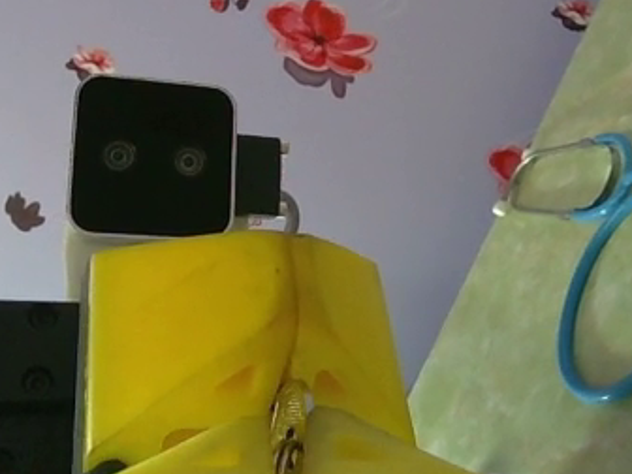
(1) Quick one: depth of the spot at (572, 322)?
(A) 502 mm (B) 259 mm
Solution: (A) 502 mm
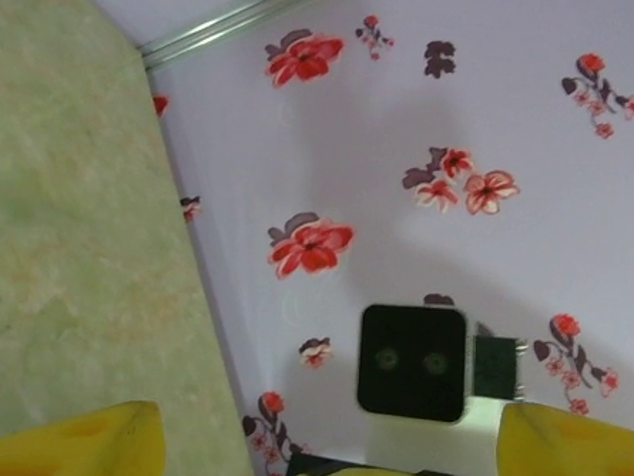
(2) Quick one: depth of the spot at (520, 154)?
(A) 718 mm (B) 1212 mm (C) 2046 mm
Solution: (A) 718 mm
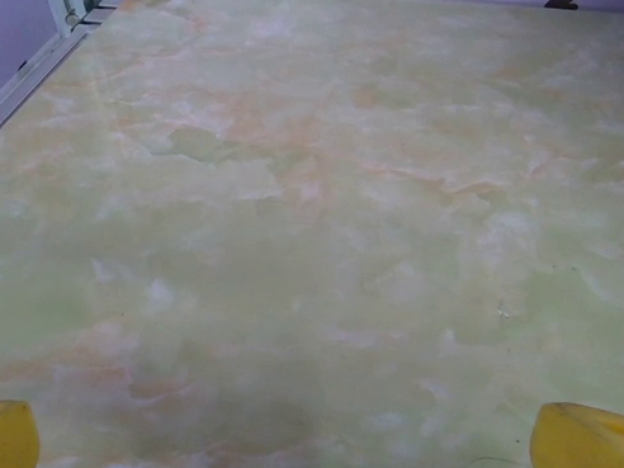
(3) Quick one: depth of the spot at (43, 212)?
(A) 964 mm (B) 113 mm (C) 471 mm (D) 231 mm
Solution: (D) 231 mm
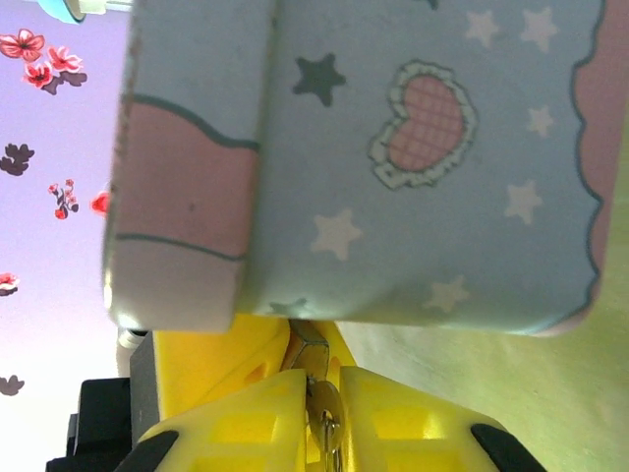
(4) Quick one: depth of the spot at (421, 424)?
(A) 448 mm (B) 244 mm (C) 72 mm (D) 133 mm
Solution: (C) 72 mm
